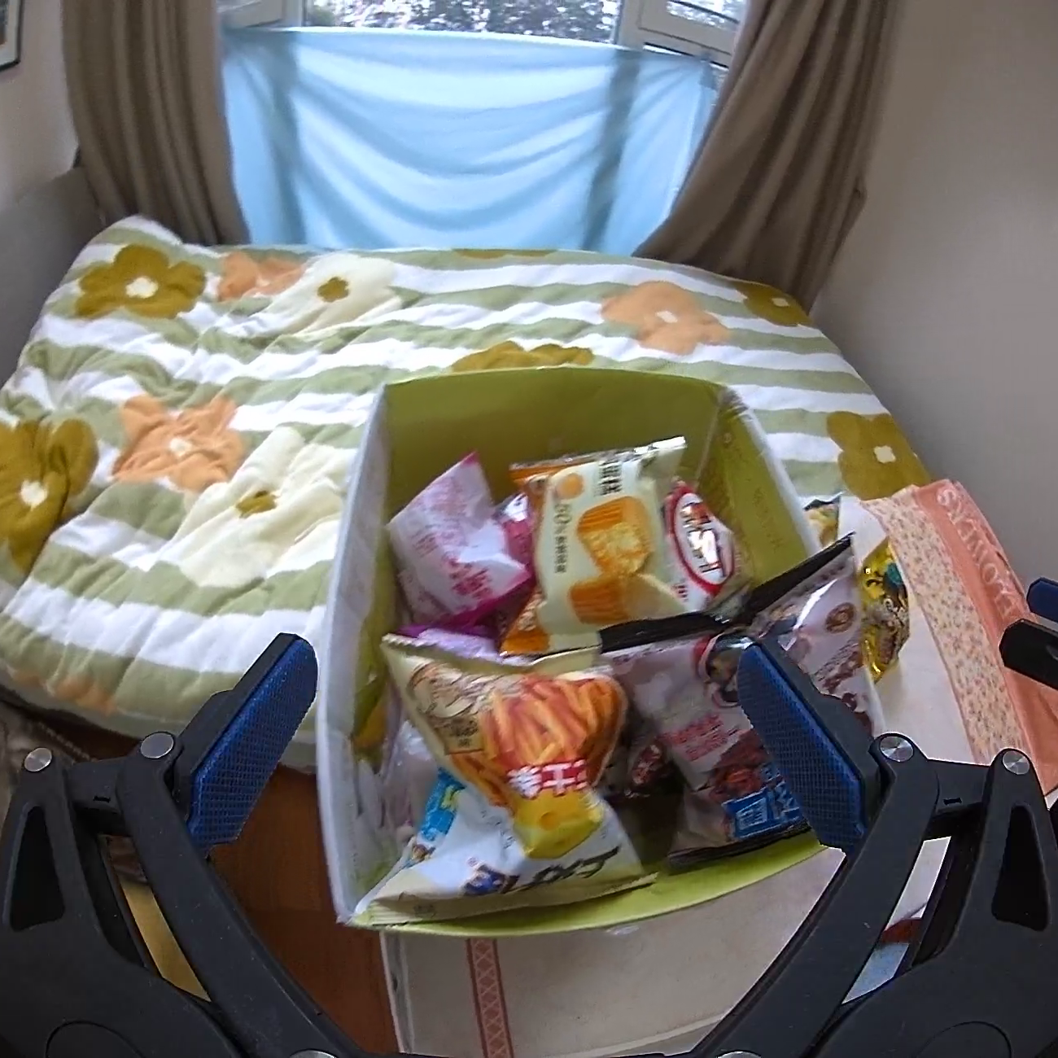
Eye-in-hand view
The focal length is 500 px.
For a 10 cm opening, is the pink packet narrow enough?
Yes.
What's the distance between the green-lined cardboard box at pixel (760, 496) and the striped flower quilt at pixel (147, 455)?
84.3 cm.
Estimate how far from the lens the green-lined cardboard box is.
32.5 cm.
